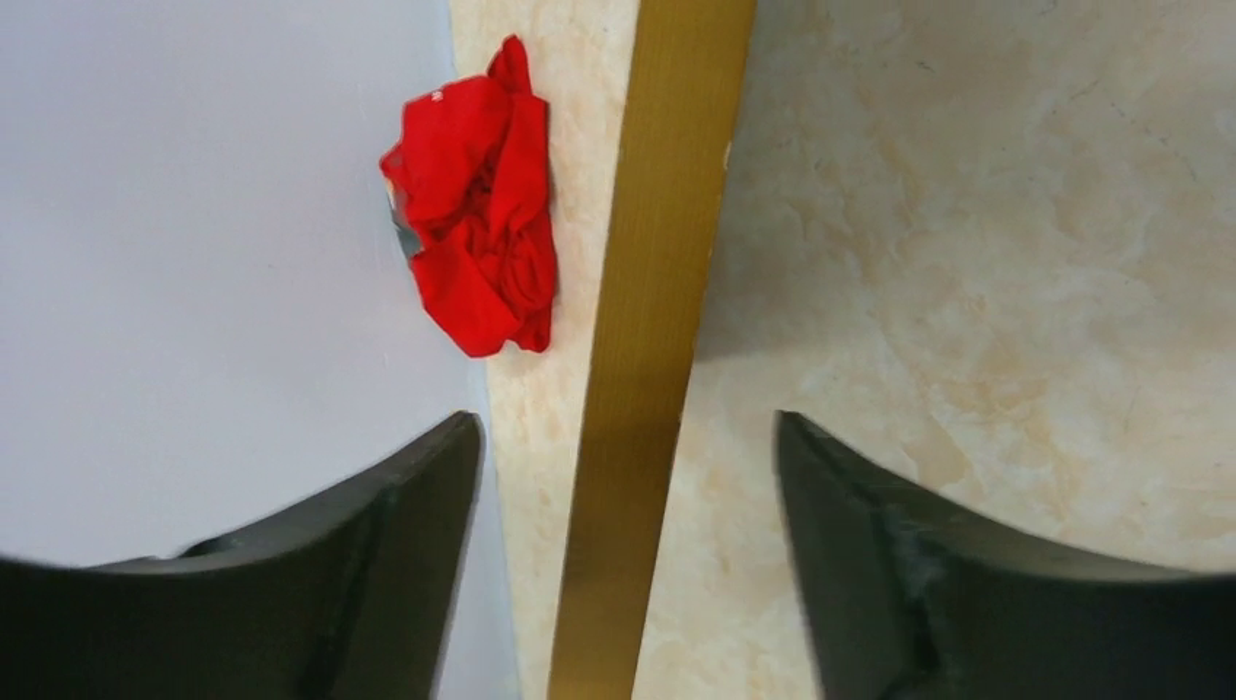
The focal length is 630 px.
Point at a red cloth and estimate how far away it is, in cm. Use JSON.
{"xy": [465, 166], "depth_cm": 53.3}
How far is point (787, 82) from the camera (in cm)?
35.4
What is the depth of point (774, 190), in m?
0.367
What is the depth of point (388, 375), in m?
0.629
